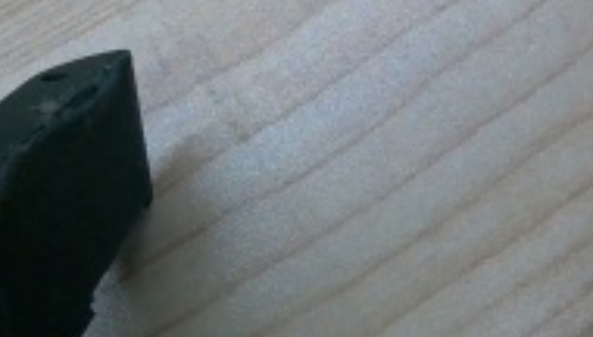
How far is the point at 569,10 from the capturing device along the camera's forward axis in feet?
0.341

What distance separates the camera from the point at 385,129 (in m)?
0.101

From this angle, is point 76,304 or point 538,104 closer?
point 76,304

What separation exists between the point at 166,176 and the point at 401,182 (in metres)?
0.034

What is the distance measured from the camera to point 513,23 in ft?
0.342

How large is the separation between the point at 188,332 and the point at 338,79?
4.2cm

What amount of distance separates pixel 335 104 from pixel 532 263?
0.037 metres

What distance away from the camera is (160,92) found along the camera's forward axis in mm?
108

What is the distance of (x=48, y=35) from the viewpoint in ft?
0.371

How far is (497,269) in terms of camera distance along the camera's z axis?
93 millimetres

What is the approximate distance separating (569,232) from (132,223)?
6.0 cm

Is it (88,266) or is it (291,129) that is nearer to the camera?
(88,266)

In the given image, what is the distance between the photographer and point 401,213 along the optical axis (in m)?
0.097

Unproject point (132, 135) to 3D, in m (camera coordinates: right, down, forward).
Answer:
(-0.020, -0.004, 0.088)

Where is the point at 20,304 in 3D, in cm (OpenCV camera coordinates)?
(-2.5, 1.2, 6.8)

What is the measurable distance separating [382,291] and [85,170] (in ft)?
0.136

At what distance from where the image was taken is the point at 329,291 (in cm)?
9.5

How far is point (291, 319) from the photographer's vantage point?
9.4cm

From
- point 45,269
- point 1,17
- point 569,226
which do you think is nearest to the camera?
point 45,269

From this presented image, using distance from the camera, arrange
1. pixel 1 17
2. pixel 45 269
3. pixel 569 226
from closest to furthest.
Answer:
pixel 45 269, pixel 569 226, pixel 1 17

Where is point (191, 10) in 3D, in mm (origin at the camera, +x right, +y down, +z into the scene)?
(-17, -26, 112)

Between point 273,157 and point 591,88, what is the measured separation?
50 millimetres
